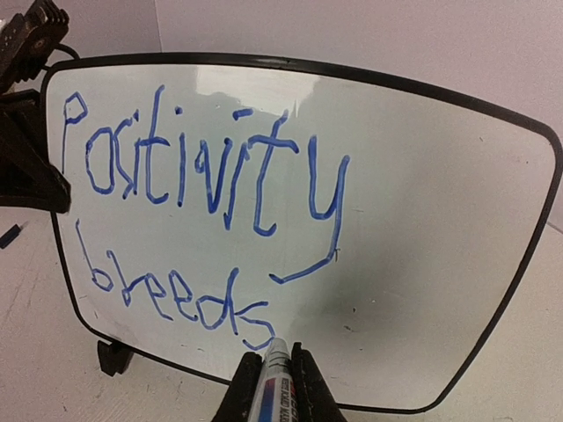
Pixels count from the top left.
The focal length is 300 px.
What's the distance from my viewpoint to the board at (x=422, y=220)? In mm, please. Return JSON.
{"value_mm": 138}
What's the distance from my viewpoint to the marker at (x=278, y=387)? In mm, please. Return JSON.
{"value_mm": 70}
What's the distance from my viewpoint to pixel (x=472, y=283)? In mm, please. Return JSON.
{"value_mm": 143}
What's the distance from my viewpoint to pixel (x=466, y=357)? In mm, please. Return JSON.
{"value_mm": 162}
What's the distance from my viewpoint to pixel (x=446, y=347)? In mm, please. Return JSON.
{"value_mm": 162}
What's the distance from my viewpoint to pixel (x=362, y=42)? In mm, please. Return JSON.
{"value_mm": 403}
